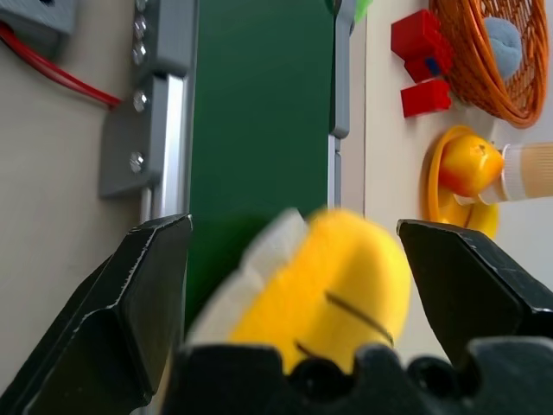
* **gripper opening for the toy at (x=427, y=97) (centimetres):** 2.9
